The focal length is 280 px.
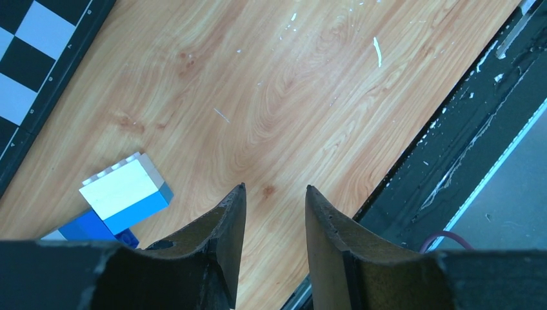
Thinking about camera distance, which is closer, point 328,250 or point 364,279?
point 364,279

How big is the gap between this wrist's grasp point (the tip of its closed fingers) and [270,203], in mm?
198

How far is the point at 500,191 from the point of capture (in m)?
0.40

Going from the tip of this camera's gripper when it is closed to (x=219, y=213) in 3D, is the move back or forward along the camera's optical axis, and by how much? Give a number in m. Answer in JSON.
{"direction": "back", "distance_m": 0.048}

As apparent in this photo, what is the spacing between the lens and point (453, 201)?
0.39m

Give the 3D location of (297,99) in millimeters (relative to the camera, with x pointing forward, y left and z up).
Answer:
(322, -21, 67)

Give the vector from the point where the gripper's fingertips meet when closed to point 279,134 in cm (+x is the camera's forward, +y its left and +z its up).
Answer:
(17.7, -0.3, 4.4)

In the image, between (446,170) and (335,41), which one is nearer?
(335,41)

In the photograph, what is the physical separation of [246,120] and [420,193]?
0.25 metres

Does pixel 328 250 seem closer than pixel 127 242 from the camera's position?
Yes

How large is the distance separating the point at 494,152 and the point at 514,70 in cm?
11.1

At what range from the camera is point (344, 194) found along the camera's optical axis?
0.36 meters

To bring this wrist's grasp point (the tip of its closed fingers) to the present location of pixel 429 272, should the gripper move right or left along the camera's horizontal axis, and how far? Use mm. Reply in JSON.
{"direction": "right", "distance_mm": 21}

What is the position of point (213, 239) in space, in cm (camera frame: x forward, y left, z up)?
(7.8, 1.8, -2.3)

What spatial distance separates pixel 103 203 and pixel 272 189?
0.18 m

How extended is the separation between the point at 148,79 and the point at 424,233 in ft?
1.32

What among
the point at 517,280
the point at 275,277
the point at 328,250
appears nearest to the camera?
the point at 517,280

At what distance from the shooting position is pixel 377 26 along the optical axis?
12.60 inches

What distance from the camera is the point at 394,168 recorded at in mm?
368

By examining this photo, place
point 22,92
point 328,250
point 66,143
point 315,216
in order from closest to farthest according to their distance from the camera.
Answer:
1. point 328,250
2. point 315,216
3. point 22,92
4. point 66,143

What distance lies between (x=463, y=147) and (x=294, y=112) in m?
0.24

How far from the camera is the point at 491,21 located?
34.4 centimetres

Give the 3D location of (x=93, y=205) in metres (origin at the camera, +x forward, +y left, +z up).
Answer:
(0.275, 0.184, -0.048)

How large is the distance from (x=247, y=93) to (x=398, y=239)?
0.926ft

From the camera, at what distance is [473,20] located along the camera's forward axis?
339mm

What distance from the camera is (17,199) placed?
0.951 ft

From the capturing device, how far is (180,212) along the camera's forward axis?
32.5 cm
